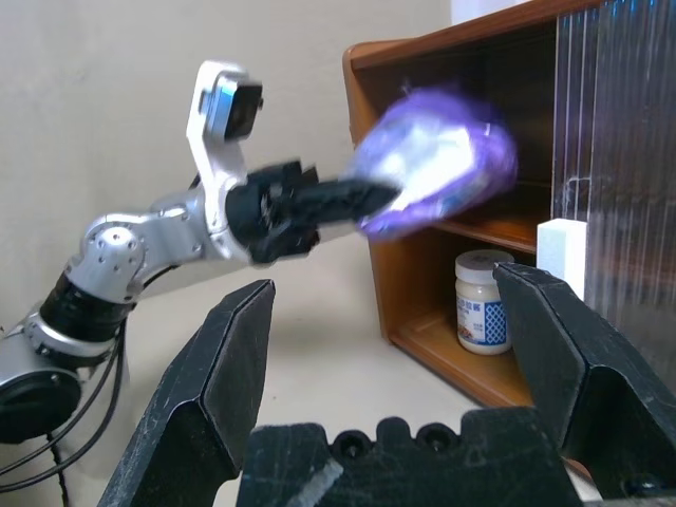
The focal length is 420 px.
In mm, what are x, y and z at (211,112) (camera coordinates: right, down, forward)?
(-83, -99, 284)

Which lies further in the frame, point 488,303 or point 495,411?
point 488,303

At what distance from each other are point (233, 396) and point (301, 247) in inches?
9.50

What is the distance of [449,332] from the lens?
1.569ft

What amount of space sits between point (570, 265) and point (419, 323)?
10.43 inches

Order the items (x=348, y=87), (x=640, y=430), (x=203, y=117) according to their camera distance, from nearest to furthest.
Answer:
1. (x=640, y=430)
2. (x=203, y=117)
3. (x=348, y=87)

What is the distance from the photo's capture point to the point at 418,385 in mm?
419

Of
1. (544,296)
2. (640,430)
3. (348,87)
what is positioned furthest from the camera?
(348,87)

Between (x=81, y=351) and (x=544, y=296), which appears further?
(x=81, y=351)

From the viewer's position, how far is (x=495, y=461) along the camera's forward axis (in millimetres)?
57

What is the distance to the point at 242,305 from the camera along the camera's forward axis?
3.63 inches

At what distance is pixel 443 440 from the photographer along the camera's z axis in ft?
0.20

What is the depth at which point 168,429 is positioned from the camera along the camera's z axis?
0.06 meters

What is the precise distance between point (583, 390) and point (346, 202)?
23.2 centimetres

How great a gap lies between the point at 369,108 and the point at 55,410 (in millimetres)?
379

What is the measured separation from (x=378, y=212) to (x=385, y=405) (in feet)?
0.66

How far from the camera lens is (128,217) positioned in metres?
0.31

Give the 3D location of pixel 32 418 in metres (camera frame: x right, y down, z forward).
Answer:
(-0.225, 0.122, 0.306)

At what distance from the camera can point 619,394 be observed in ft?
0.21

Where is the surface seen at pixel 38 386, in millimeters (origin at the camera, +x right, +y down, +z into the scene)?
(-217, 97, 302)

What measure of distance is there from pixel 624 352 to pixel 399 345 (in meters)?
0.43

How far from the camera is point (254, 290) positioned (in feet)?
0.33

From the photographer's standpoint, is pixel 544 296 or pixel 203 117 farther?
pixel 203 117
